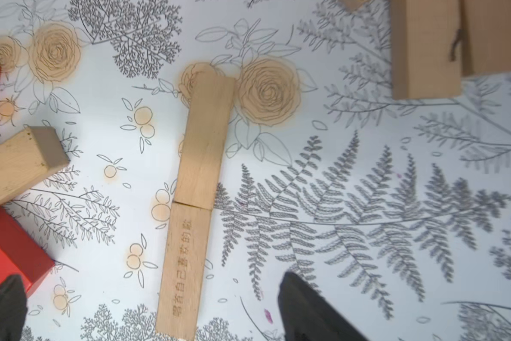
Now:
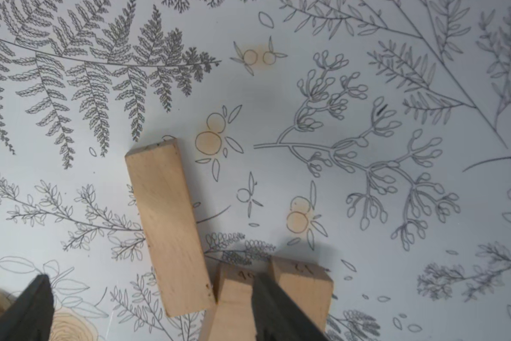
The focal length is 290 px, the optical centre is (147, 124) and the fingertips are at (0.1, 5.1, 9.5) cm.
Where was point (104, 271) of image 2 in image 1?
[286, 12]
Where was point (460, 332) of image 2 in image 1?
out of view
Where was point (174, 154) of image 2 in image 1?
out of view
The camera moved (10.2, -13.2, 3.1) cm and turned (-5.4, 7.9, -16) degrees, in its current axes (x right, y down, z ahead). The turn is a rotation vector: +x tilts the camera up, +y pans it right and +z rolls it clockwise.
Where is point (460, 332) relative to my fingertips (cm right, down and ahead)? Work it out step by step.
Match in image 1: out of view, so can't triangulate
Depth ≈ 14.8 cm
Right of the camera ≈ 16.0 cm
Down from the camera ≈ 10.0 cm
From the fingertips = (right, down, depth) - fingertips = (16.0, 10.0, 14.8) - (0.1, 5.1, 9.5) = (15.9, 4.9, 5.3) cm
Between the fingers? no
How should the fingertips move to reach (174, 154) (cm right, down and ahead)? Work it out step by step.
Match in image 1: out of view, so can't triangulate
Depth ≈ 13.5 cm
Right of the camera = (x - centre x) · depth / focal length = (174 - 147) · 13.5 / 290 = 1.3 cm
Down from the camera = (y - centre y) · depth / focal length = (154 - 124) · 13.5 / 290 = 1.4 cm
From the fingertips = (right, down, depth) - fingertips = (1.3, 1.4, 13.5) - (0.1, 5.1, 9.5) = (1.2, -3.7, 4.0) cm
Between the fingers? no
